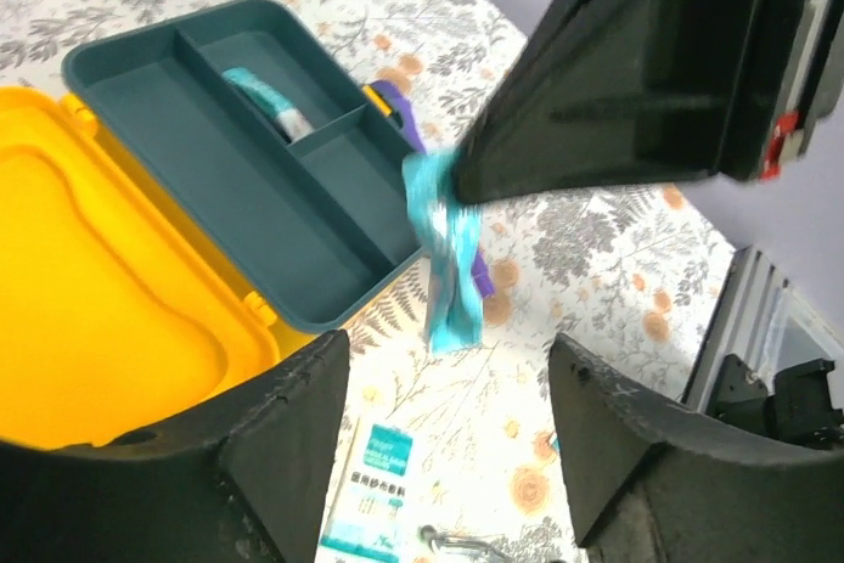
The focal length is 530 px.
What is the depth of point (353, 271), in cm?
34.0
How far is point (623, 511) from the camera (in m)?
0.083
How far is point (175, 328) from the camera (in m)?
0.289
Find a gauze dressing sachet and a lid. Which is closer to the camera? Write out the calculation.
Gauze dressing sachet: pixel (448, 221), depth ≈ 14.2 cm
Lid: pixel (96, 332), depth ≈ 27.9 cm
Compare the depths: 14.2 < 27.9
Closer: gauze dressing sachet
